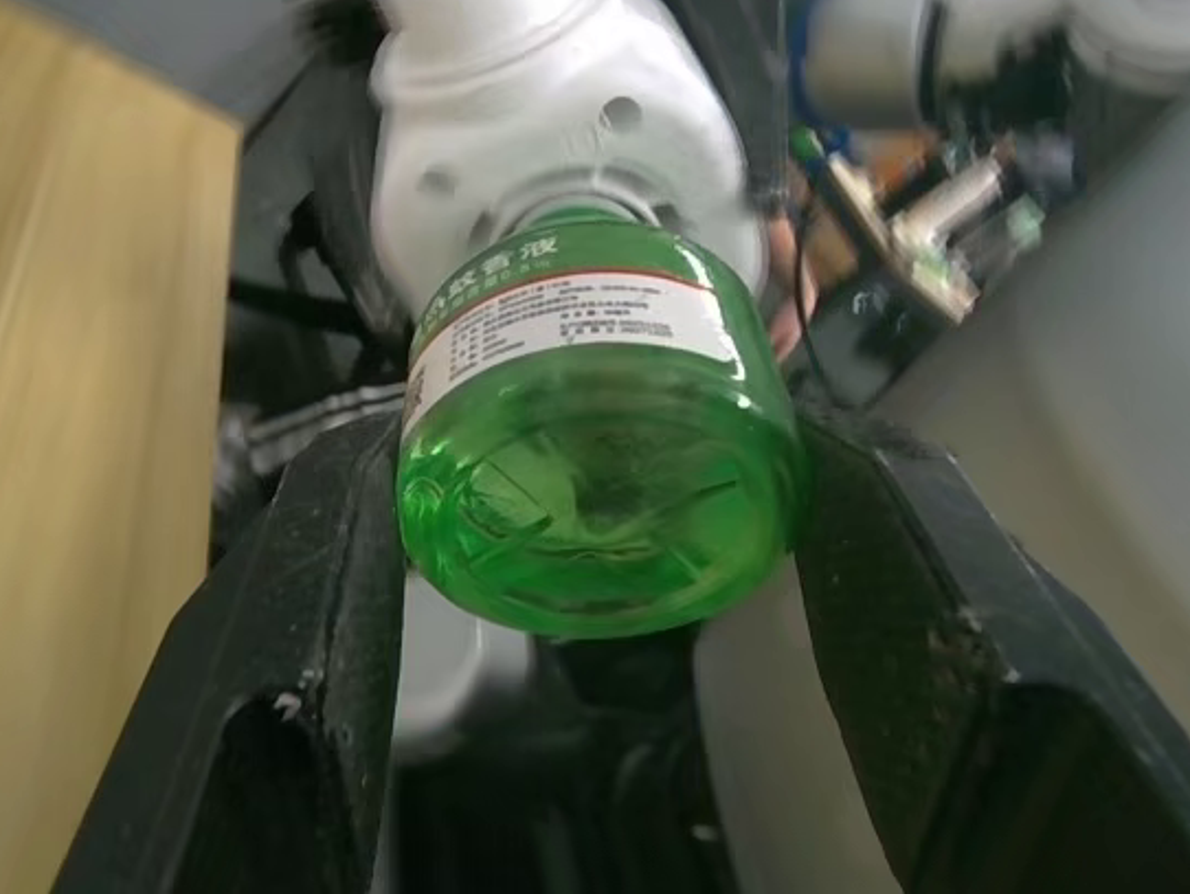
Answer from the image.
| the green liquid bottle width (real) | 4 cm. |
